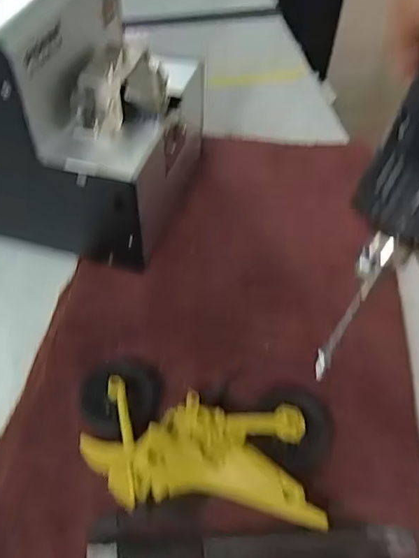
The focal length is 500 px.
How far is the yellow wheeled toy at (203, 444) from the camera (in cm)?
23.4
